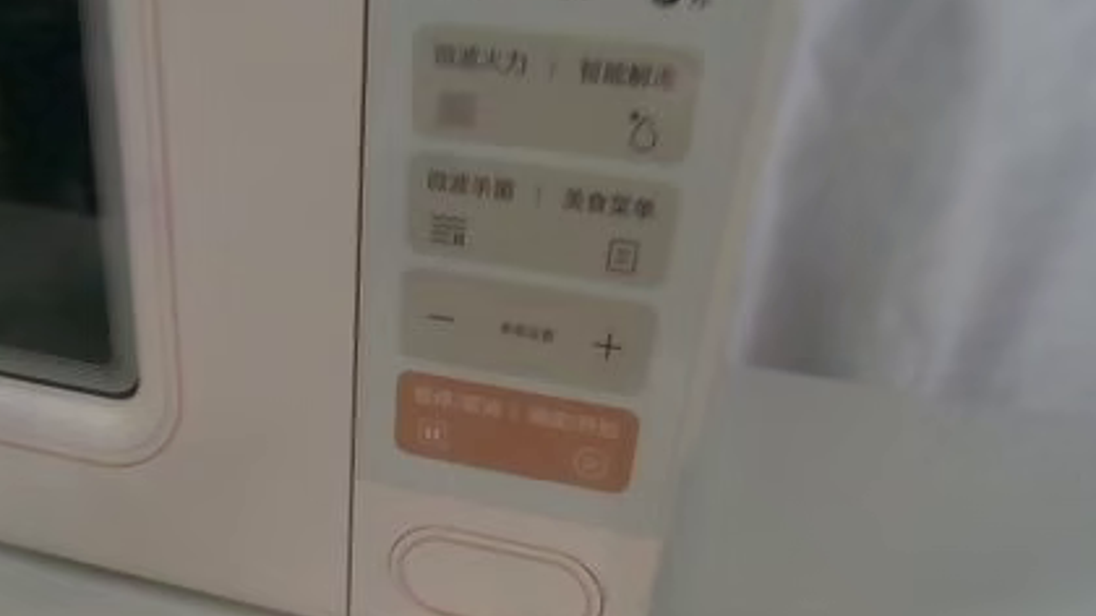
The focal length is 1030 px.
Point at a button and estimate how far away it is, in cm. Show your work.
Location: (497, 585)
Endpoints: (393, 562), (602, 607)
Apparent size = √((602 - 393)² + (607 - 562)²) = 214 px
Actual size ≈ 5.7 cm
Depth = focal length × actual size / apparent size = 1030 × 5.7 / 214 = 27.4 cm
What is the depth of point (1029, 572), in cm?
35.9
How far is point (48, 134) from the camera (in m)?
0.253
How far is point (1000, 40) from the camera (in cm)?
48.3
